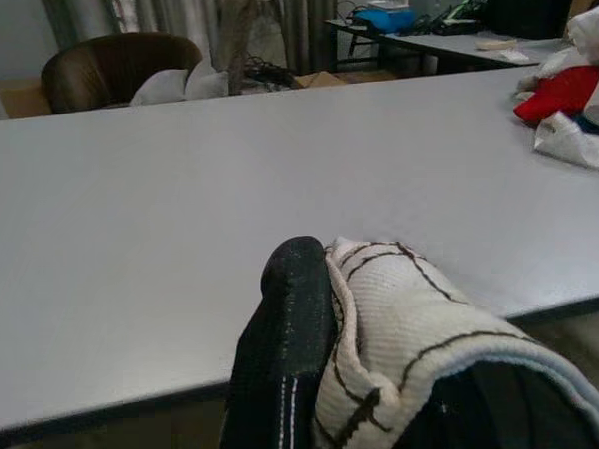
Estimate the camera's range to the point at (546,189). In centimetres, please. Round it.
About 38 centimetres.

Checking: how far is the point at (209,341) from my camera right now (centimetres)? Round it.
About 24 centimetres.

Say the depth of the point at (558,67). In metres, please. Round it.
About 0.59 metres.

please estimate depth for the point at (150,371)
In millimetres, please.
About 227 millimetres.

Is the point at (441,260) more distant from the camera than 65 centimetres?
No.

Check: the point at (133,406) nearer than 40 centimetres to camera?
Yes.

